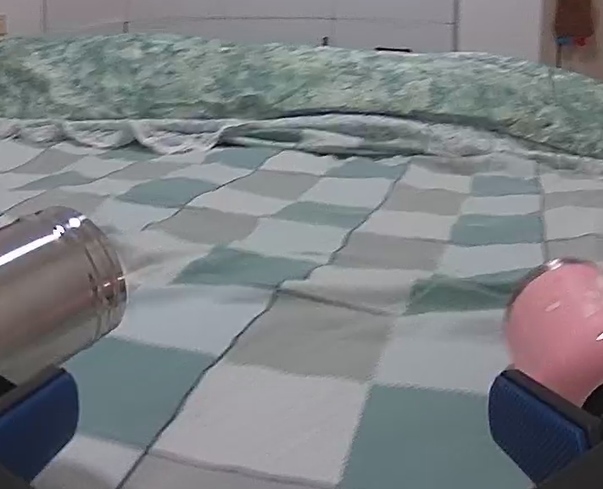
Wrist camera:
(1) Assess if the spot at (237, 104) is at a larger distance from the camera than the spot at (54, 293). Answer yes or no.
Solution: Yes
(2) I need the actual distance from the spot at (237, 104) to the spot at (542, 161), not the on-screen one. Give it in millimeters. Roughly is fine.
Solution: 537 mm
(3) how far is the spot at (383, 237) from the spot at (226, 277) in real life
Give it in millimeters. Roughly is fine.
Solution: 189 mm
